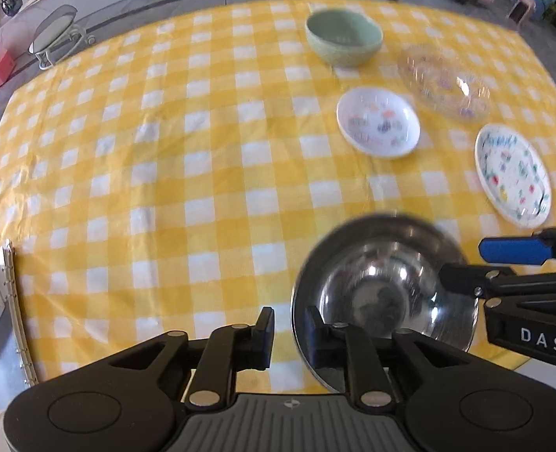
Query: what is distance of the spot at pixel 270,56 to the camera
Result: 34.6 centimetres
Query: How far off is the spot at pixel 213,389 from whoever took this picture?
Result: 6.2 centimetres
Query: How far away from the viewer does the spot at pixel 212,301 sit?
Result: 26.3 centimetres
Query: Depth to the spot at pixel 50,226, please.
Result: 28.9 centimetres
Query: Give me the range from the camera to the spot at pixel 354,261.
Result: 18.3 centimetres
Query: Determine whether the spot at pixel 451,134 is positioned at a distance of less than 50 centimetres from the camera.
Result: Yes
